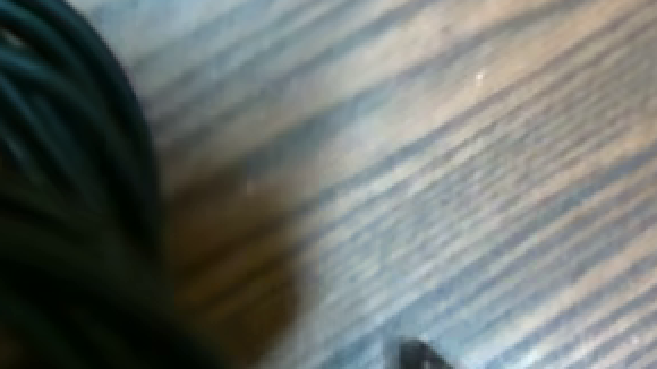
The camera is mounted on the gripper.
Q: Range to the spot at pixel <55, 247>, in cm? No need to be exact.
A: roughly 9 cm
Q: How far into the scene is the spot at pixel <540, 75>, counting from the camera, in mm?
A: roughly 124 mm
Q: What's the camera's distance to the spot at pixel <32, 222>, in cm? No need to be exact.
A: roughly 9 cm
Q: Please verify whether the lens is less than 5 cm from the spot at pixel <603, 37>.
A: no
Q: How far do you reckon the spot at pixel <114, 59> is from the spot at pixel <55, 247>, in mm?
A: roughly 29 mm
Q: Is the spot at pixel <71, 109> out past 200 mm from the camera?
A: no
